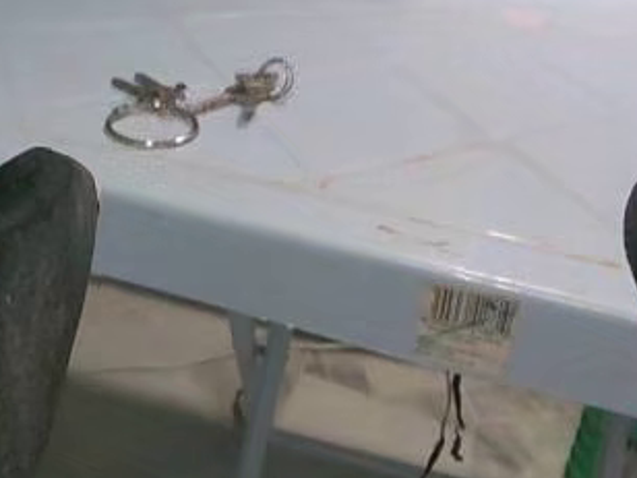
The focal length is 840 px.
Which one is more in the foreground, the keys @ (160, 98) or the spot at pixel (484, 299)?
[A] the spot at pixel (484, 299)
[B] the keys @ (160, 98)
[A] the spot at pixel (484, 299)
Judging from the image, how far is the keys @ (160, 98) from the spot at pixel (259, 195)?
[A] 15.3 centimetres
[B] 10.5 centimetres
[B] 10.5 centimetres
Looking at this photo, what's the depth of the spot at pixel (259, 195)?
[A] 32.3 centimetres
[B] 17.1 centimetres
[A] 32.3 centimetres
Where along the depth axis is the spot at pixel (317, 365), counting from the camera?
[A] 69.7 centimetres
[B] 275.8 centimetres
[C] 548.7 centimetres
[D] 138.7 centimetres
[D] 138.7 centimetres
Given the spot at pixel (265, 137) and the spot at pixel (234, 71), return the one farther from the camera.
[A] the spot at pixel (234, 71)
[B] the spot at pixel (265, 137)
[A] the spot at pixel (234, 71)
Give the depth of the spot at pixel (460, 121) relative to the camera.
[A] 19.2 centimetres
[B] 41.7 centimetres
[B] 41.7 centimetres
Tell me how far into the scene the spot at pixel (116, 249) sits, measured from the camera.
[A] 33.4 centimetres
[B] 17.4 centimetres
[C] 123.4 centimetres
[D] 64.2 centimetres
[A] 33.4 centimetres
